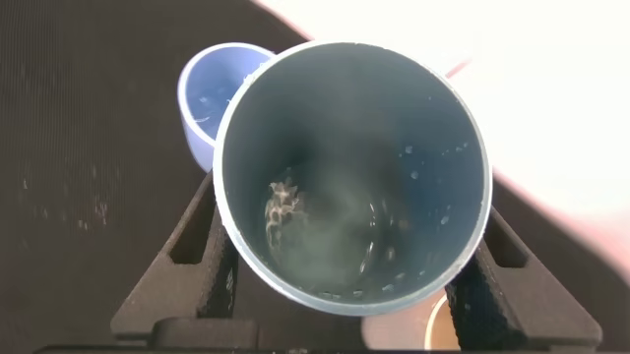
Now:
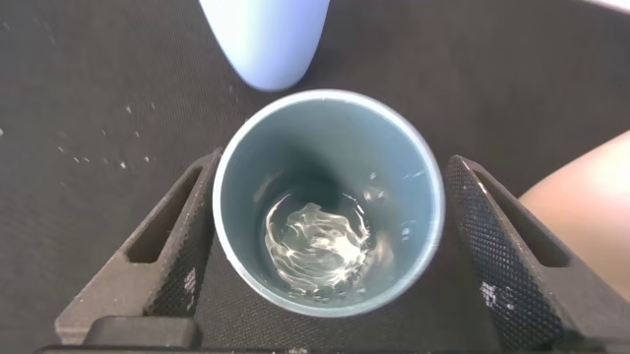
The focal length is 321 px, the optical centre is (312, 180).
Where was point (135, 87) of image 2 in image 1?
[105, 151]
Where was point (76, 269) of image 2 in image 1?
[23, 316]
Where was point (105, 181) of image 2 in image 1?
[64, 237]
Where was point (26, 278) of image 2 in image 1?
out of view
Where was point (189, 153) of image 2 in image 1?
[145, 223]
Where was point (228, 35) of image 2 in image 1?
[202, 157]
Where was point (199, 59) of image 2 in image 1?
[167, 137]
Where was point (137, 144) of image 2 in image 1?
[99, 206]
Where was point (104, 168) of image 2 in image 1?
[65, 225]
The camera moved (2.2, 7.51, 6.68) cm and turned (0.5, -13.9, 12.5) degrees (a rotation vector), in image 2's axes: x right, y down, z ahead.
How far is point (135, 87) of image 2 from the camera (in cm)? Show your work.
Same point in image 1: (105, 151)
Lens distortion: small
With the camera's turn undone = (105, 151) rotated by (-0.5, 13.9, -12.5) degrees = (201, 189)
Parallax in y = 189 - 87 = 102 px
Pixels from centre = 189 - 180 = 9 px
Depth = (focal length * move down - pixels from centre * move ahead) / parallax = (321 * 7.51 - 9 * 6.68) / 102 = (2410.71 - 60.12) / 102 = 2350.59 / 102 = 23.0 cm
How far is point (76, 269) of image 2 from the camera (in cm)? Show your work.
Same point in image 1: (23, 316)
Lens distortion: small
With the camera's turn undone = (23, 316) rotated by (-0.5, 13.9, -12.5) degrees = (168, 342)
Parallax in x = 168 - 76 = 92 px
Pixels from centre = 168 - 312 = -144 px
Depth = (focal length * move right - pixels from centre * move ahead) / parallax = (321 * 2.2 - (-144) * 6.68) / 92 = (706.2 - (-961.92)) / 92 = 1668.12 / 92 = 18.1 cm
